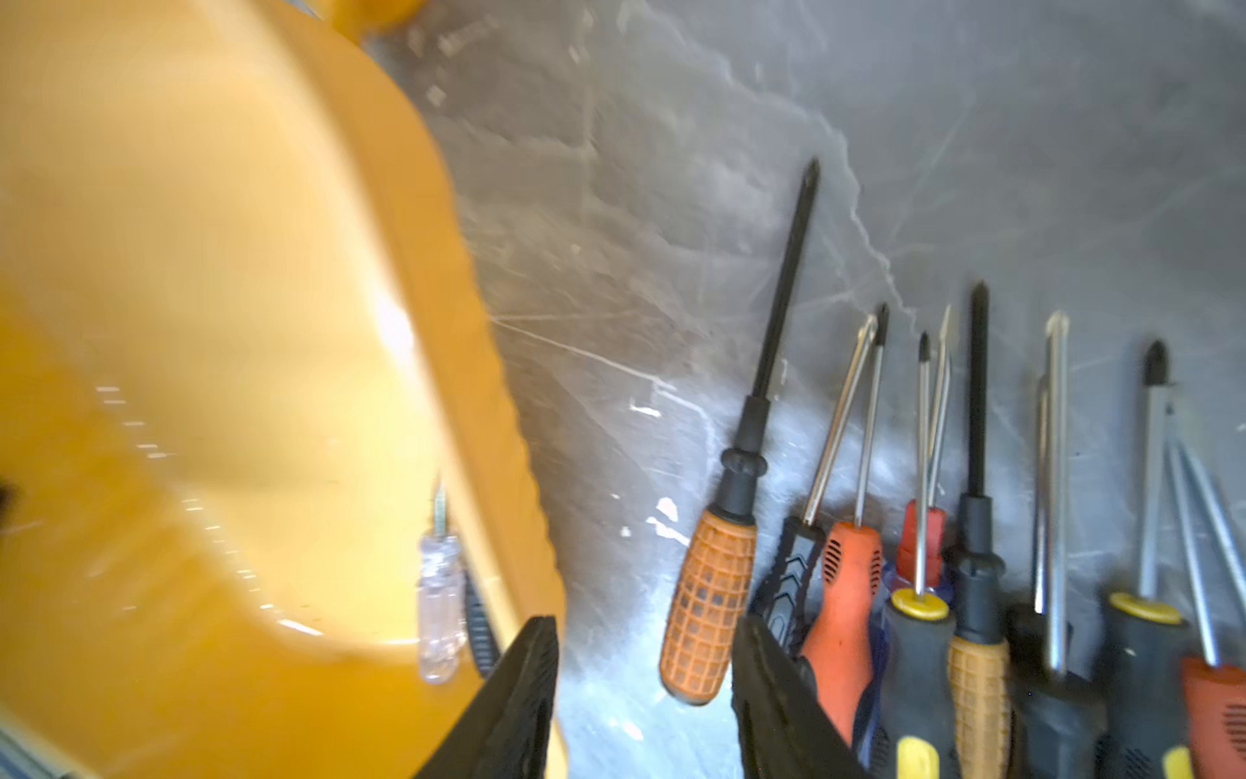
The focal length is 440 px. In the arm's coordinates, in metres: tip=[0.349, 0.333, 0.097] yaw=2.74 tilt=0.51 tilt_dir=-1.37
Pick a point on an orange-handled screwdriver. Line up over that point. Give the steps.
Orange-handled screwdriver: pixel (707, 600)
Spot straight below the gripper: (693, 531)
Gap right in the picture ≈ 0.006 m
Gap up in the picture ≈ -0.020 m
Picture right, in the arm's axes = (cos(yaw), sin(yaw)) = (cos(2.74), sin(2.74)) = (-0.920, 0.391)
Picture up, in the arm's axes = (-sin(yaw), cos(yaw)) = (-0.391, -0.920)
Move = gap right × picture right + gap up × picture up = 0.006 × (-0.920, 0.391) + (-0.020) × (-0.391, -0.920) = (0.002, 0.021) m
New position = tip + move = (0.349, 0.333) + (0.002, 0.021) = (0.351, 0.354) m
Length of the move = √(0.002² + 0.021²) = 0.021 m
Lined up to begin with (within 0.02 m)? 0.021 ≥ 0.02, so no
